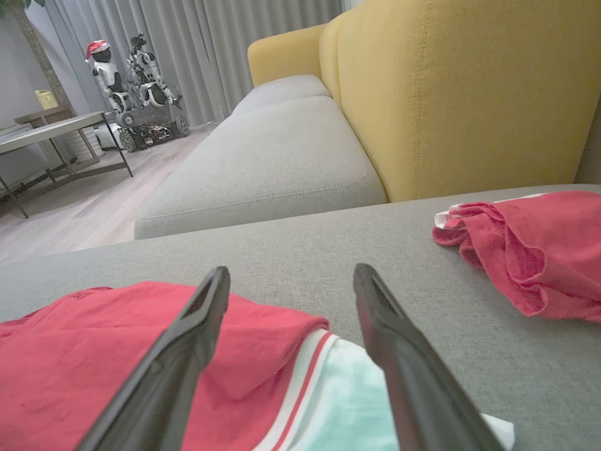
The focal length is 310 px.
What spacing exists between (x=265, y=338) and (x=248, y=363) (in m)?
0.017

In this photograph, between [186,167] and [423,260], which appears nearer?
[423,260]

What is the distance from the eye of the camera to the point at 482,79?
0.473m

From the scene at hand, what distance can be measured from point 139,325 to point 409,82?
0.510 metres

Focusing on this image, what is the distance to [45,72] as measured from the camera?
2.853 metres

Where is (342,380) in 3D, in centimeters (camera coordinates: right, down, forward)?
(2.4, 8.8, 16.9)

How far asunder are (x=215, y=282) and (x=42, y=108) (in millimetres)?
3628

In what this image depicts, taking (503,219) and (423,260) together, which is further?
(423,260)

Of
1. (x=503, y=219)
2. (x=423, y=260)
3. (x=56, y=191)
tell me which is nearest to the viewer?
(x=503, y=219)

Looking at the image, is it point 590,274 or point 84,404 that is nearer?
point 84,404

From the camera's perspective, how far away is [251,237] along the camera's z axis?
0.411 metres

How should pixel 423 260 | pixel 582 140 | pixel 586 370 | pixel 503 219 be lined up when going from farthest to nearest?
pixel 582 140 → pixel 423 260 → pixel 503 219 → pixel 586 370

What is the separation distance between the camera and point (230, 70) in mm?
3536

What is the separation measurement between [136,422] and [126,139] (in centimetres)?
363.8

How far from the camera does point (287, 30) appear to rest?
336.6cm

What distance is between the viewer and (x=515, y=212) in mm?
241

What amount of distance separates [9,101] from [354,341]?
12.229 ft

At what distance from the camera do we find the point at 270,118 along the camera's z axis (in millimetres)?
1159

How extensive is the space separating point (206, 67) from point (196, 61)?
12.3 cm

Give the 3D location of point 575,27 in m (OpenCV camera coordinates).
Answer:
(0.381, -0.274, 0.440)

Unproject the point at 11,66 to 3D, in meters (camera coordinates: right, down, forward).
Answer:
(-2.608, -1.444, 2.671)

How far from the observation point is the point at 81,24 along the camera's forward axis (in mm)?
3278

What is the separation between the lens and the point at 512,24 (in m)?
0.440
